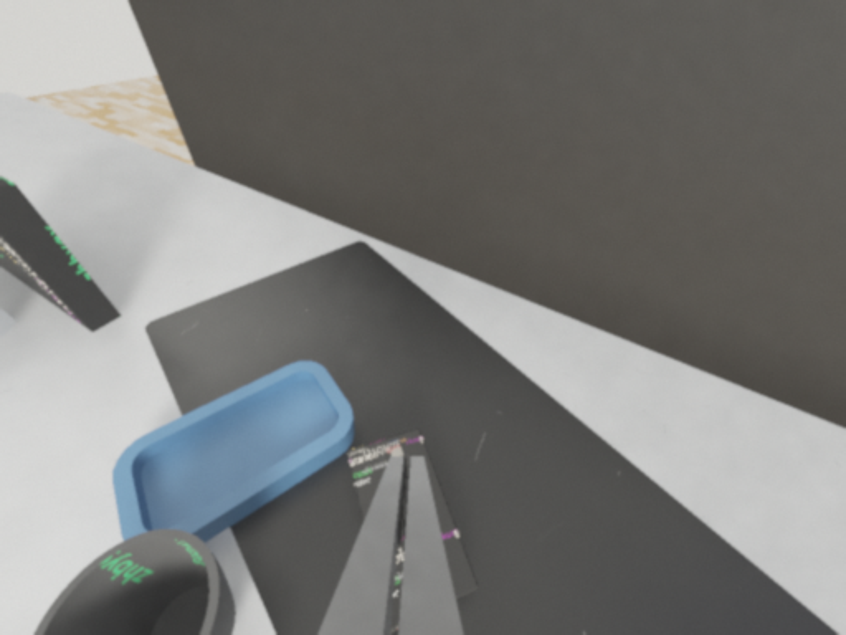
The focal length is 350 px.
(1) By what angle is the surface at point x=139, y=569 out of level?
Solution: roughly 80°
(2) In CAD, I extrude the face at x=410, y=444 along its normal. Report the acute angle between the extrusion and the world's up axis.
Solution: roughly 0°
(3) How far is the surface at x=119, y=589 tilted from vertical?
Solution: roughly 11°
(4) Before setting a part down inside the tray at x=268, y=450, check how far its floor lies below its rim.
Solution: roughly 11 millimeters
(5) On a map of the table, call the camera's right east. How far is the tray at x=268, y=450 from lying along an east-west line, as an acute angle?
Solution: roughly 37°
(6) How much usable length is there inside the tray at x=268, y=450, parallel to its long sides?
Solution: roughly 109 millimeters
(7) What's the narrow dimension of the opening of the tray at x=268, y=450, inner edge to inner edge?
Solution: roughly 53 millimeters
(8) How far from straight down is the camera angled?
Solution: roughly 44°
